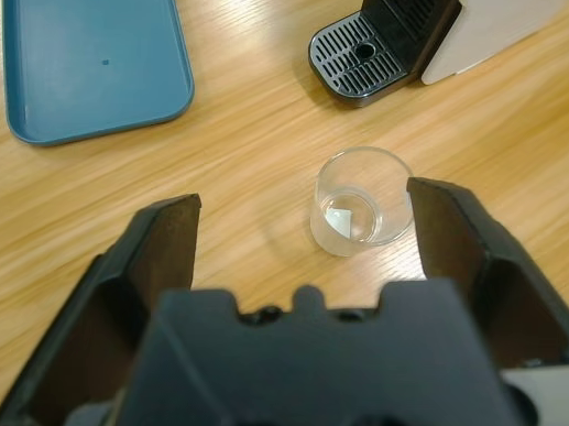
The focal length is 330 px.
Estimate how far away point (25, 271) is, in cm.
27.4
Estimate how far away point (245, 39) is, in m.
0.338
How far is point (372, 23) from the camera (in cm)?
31.7
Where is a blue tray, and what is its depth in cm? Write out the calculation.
Location: (94, 35)
Opposite edges: (3, 55), (178, 18)
Span in pixels = sqrt((178 - 3)^2 + (55 - 18)^2) = 179 px
True span: about 17.3 cm
Depth = focal length * true span / span in pixels = 330 * 17.3 / 179 = 31.9 cm
